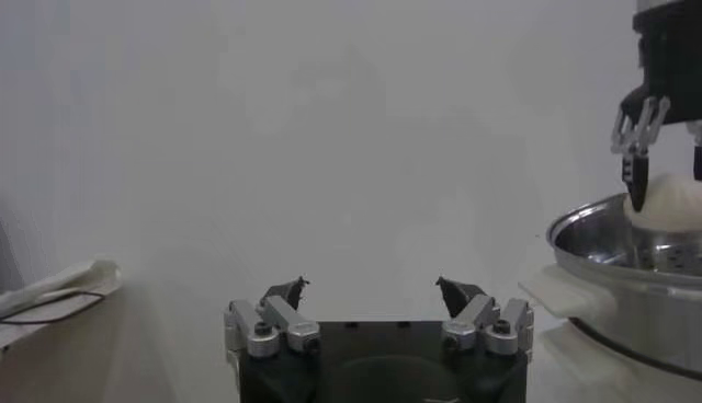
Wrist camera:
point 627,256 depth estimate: 15.8 inches
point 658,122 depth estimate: 13.0 inches
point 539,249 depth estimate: 26.3 inches
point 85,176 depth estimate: 25.9 inches
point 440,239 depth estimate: 26.3 inches
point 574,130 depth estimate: 24.6 inches
